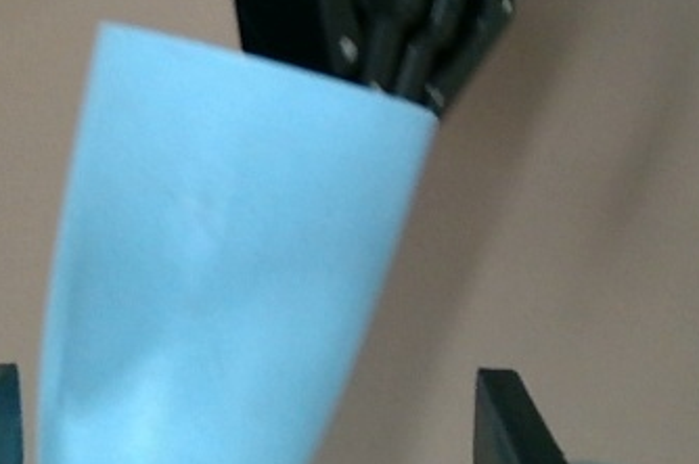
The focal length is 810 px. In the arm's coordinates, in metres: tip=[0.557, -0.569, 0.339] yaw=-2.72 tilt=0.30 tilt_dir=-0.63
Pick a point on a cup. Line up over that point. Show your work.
Cup: at (218, 314)
Where the gripper would land: (256, 410)
Offset right in the picture ≈ -0.006 m
Offset up in the picture ≈ 0.021 m
Picture right, in the arm's axes = (cos(yaw), sin(yaw)) = (cos(-2.72), sin(-2.72)) = (-0.912, -0.409)
Picture up, in the arm's axes = (-sin(yaw), cos(yaw)) = (0.409, -0.912)
Move = offset right · picture right + offset up · picture up = -0.006 · (-0.912, -0.409) + 0.021 · (0.409, -0.912) = (0.014, -0.017) m
Target = tip + move = (0.557, -0.569) + (0.014, -0.017) = (0.571, -0.586) m
Distance to move = √(0.014² + (-0.017)²) = 0.022 m
Lined up before the move (within 0.02 m)? 0.022 ≥ 0.02, so no
